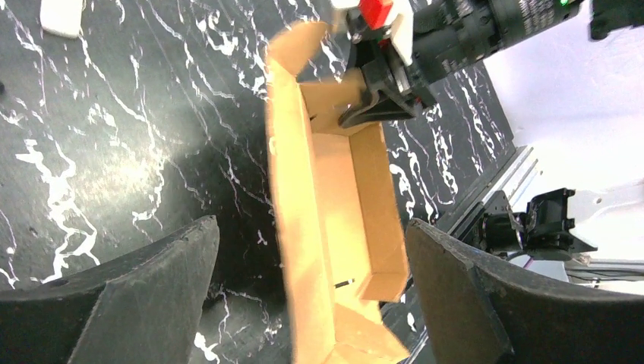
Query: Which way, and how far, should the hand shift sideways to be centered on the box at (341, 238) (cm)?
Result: Right by 3.1 cm.
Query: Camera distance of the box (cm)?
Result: Approximately 37.0 cm.
